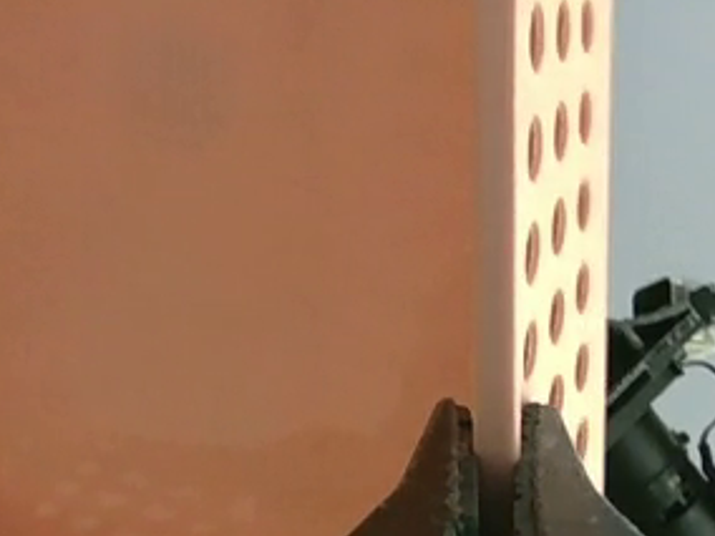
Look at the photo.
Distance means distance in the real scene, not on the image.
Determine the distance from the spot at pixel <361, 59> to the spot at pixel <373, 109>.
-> 1.0 cm.
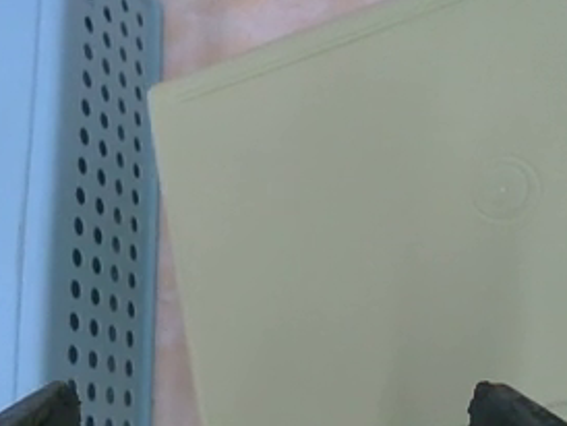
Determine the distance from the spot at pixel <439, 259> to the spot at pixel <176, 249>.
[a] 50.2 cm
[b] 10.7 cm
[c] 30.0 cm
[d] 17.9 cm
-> [b] 10.7 cm
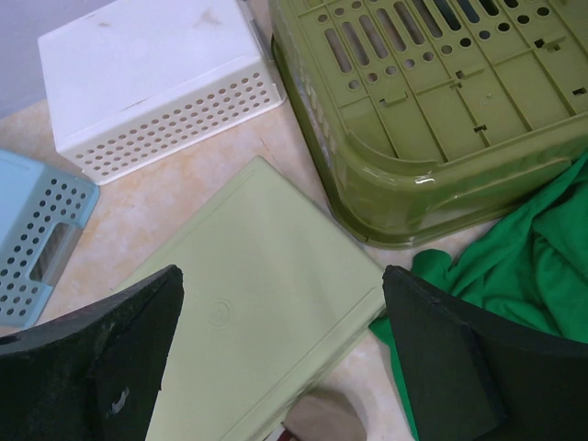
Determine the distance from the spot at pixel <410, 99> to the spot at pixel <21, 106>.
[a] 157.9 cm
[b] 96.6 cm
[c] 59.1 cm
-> [c] 59.1 cm
